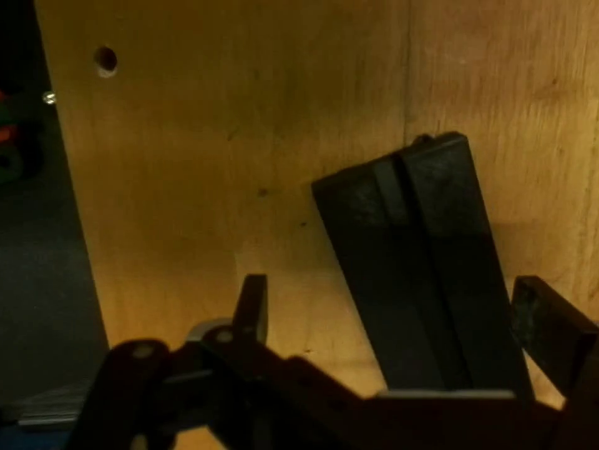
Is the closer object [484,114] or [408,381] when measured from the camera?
[484,114]

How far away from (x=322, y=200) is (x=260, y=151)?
0.03 metres

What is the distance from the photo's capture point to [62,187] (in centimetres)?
28.9

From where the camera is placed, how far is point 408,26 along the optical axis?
0.578 ft

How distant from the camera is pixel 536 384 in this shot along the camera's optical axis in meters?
0.23

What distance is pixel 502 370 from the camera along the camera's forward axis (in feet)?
0.68

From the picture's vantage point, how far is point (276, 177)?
0.20 m

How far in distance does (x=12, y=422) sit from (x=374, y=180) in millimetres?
1444

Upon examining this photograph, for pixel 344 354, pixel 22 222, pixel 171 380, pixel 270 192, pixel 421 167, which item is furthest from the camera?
pixel 22 222

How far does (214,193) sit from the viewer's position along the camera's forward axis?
0.20 m

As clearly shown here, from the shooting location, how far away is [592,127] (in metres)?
0.19

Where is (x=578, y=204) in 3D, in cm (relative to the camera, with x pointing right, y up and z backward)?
(12.1, 0.9, -19.8)

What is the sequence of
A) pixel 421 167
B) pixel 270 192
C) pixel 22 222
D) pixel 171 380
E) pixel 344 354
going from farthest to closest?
1. pixel 22 222
2. pixel 344 354
3. pixel 270 192
4. pixel 421 167
5. pixel 171 380

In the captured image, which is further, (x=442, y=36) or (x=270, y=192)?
(x=270, y=192)

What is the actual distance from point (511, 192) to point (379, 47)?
0.08 meters

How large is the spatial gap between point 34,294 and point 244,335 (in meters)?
0.26

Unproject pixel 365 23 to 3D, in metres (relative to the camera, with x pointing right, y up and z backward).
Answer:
(0.025, 0.077, -0.176)

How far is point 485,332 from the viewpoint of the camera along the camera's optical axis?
0.657 feet

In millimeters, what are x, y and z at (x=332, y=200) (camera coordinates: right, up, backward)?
(13, 10, -184)

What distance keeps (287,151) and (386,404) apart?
12.8cm

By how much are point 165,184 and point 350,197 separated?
8.0 cm

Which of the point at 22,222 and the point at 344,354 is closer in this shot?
the point at 344,354

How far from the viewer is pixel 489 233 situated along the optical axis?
185 millimetres
